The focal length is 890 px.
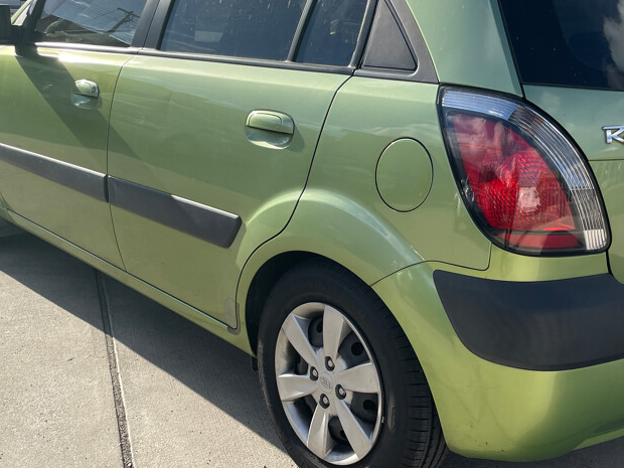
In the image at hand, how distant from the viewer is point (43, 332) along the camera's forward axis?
3.79 m

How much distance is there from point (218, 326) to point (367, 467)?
0.76 metres

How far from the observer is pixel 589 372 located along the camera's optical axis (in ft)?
6.86

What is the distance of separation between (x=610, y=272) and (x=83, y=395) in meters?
1.97

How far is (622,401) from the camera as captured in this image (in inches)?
85.9

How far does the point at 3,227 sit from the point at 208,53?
218 centimetres

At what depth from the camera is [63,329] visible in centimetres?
383

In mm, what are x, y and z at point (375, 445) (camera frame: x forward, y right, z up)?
(2433, 176, -579)

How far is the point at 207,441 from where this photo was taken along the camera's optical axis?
296 centimetres

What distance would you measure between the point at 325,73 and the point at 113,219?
123cm

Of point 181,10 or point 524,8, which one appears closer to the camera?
point 524,8

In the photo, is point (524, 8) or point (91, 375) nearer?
point (524, 8)

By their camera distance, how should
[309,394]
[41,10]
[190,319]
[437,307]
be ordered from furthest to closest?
[41,10]
[190,319]
[309,394]
[437,307]

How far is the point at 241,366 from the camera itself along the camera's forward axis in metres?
3.53

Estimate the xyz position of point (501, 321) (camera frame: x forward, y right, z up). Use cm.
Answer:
(205, 44, -20)

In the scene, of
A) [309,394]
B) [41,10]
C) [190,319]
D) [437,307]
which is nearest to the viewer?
[437,307]

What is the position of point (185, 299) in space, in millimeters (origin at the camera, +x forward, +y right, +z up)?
(3111, -432, -226)

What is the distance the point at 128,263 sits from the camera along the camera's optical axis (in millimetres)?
3384

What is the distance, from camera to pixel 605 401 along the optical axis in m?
2.16

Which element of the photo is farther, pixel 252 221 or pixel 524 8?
pixel 252 221

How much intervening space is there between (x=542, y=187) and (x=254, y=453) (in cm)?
138

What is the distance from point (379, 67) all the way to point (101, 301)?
88.7 inches

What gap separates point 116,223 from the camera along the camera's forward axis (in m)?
3.37
